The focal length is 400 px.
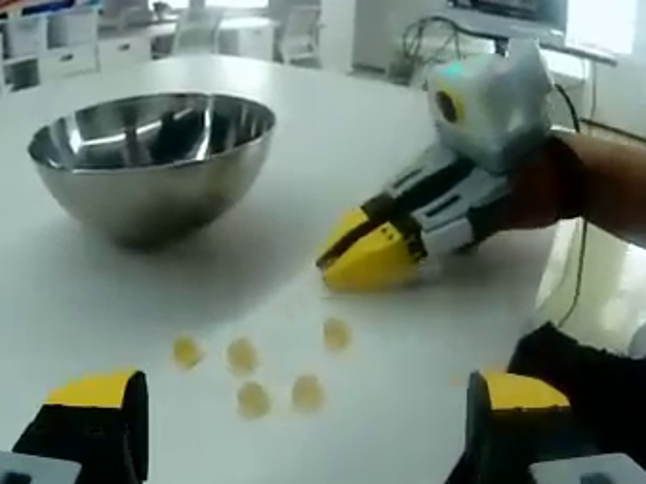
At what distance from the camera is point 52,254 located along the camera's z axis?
27.2cm

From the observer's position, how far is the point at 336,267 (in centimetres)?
25.9

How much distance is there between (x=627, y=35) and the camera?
285.5 centimetres

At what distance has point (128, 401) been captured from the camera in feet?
0.299

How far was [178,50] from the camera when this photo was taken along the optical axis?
7.631ft

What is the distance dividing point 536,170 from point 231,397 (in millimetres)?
235

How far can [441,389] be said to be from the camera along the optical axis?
20.3 centimetres

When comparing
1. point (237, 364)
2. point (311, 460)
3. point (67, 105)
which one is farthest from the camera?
point (67, 105)

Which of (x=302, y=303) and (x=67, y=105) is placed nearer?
(x=302, y=303)

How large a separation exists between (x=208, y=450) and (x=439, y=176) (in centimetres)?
22.5

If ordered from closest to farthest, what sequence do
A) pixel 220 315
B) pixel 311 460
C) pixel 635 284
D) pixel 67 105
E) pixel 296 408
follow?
pixel 311 460
pixel 296 408
pixel 220 315
pixel 67 105
pixel 635 284

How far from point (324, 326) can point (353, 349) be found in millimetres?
24

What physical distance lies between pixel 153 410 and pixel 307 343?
0.095 m

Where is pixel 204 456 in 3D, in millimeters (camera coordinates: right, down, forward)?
(-52, 101, 162)

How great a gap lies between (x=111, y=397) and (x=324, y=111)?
61.3 cm

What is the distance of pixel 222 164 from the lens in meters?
0.236

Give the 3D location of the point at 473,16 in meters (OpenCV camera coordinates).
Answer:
(0.349, -0.496, 0.762)

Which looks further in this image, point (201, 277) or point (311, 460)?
point (201, 277)

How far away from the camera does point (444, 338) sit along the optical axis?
0.775 feet

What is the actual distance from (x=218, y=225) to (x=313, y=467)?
0.220m

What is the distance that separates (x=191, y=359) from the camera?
0.211 meters

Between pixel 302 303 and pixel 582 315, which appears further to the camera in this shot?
pixel 582 315

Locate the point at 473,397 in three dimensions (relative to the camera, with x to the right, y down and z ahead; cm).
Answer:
(4.3, 4.5, 10.4)
